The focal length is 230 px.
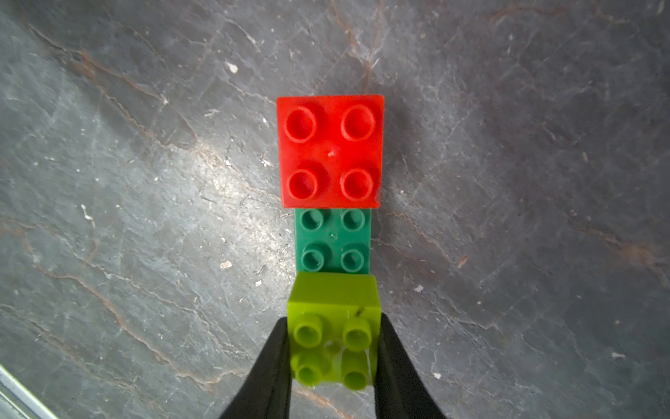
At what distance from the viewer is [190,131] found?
109 mm

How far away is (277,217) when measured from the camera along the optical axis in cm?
11.6

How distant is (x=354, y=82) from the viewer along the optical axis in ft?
0.335

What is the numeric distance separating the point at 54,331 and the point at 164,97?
5.74 inches

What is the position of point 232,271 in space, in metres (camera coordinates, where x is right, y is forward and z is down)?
(-0.051, 0.124, 0.033)

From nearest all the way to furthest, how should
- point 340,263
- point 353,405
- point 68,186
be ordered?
point 340,263 → point 68,186 → point 353,405

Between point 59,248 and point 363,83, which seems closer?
point 363,83

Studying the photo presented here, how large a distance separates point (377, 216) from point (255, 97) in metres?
0.076

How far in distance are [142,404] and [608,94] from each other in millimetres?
287

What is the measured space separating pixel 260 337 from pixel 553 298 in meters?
0.156

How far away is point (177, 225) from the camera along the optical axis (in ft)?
0.392

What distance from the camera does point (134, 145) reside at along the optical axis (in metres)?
0.112

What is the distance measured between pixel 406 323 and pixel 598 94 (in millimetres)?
129

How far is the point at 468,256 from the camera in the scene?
11.7 cm

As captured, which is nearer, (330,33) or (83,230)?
(330,33)

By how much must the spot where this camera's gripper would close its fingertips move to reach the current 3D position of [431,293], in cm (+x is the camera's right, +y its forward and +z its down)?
(5.2, 2.7, -0.7)

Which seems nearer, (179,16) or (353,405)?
(179,16)

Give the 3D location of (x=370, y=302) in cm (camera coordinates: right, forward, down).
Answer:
(1.4, 8.1, 3.2)

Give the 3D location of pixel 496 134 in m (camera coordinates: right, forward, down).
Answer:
(0.074, 0.104, -0.029)

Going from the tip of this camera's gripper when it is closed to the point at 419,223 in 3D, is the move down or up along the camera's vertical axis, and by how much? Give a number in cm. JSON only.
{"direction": "up", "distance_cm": 4.2}

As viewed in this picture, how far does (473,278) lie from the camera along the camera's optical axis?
11.9 cm

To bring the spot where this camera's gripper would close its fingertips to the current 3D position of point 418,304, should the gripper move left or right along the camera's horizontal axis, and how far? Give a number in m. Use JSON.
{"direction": "right", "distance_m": 0.046}

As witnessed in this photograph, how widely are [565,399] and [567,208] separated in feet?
0.347

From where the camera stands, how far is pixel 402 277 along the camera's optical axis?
12.1cm

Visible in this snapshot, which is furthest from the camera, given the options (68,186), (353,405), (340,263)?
(353,405)

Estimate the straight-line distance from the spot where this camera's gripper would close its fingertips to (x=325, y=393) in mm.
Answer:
69

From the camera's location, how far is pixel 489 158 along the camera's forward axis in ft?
0.350
